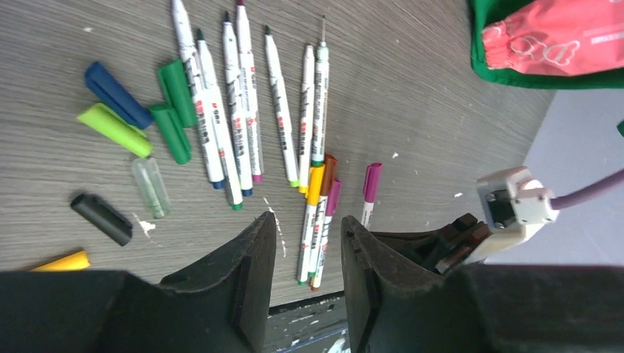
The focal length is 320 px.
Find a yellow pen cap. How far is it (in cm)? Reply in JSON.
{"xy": [313, 195], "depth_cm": 30.7}
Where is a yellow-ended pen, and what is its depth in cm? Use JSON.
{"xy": [317, 170], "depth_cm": 29.8}
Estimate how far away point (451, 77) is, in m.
0.404
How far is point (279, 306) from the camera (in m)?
0.354
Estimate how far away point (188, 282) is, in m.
0.065
